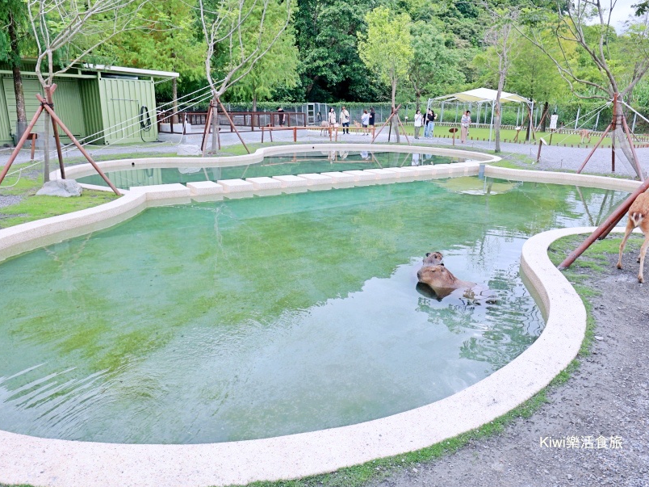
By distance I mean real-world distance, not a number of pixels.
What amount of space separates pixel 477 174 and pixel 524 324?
10.4m

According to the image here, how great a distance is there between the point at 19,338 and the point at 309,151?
15.6 meters

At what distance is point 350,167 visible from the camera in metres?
15.4

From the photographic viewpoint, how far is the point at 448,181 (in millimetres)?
13528

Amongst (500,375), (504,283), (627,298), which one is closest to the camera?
(500,375)

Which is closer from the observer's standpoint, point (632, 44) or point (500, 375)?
point (500, 375)

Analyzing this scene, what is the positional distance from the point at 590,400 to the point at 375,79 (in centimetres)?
2978

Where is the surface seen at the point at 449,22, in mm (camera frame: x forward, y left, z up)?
(38501, -9468, 16788)

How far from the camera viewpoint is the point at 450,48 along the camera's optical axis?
35.5 metres

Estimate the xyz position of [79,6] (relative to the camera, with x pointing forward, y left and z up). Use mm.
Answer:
(15817, 7395, 7181)

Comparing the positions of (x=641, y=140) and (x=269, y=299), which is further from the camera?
(x=641, y=140)

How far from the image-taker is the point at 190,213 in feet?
31.2

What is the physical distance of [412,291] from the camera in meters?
5.94

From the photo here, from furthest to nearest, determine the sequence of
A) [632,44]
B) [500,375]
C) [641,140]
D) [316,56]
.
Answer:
[316,56] > [641,140] > [632,44] > [500,375]

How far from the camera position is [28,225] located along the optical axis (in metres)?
7.46

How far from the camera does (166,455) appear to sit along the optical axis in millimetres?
2768

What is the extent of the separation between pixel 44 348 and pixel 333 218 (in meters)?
5.61

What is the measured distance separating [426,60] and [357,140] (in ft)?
29.4

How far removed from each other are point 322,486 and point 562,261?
15.1 ft

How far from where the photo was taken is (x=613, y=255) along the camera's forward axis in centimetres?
640

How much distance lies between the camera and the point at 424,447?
2826 mm

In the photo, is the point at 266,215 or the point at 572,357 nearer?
the point at 572,357

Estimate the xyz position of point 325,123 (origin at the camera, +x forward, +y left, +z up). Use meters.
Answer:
(27.74, -0.08, 6.46)
